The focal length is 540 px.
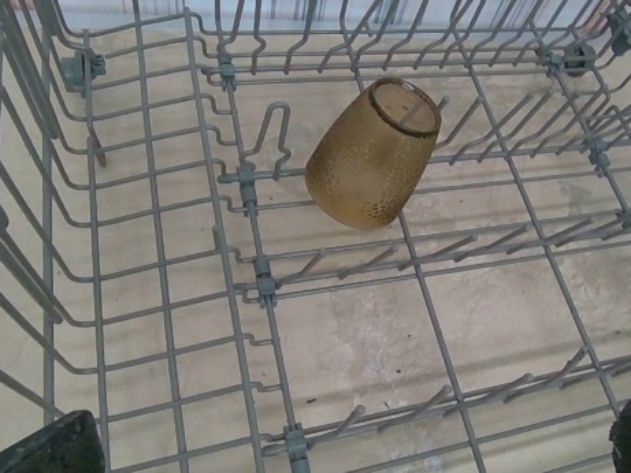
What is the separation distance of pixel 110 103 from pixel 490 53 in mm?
375

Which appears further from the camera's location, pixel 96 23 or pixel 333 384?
pixel 96 23

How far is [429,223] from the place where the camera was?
17.21 inches

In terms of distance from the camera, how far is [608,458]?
14.13 inches

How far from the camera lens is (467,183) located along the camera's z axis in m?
0.461

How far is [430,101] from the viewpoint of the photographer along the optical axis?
1.101ft

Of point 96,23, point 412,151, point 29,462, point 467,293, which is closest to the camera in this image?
point 29,462

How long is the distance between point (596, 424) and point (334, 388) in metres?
0.196

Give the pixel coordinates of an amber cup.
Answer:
[371, 153]

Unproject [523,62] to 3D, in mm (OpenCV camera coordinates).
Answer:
(209, -175, 526)

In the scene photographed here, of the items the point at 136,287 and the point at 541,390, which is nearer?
the point at 541,390

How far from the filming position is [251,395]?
289mm

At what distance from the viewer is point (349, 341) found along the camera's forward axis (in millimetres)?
379

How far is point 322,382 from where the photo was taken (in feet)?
1.189

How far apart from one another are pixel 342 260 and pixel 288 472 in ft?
0.510

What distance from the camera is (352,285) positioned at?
38.9 centimetres

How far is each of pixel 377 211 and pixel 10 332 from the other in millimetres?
249

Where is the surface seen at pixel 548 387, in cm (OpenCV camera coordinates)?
(15.6, 10.1, 34.5)
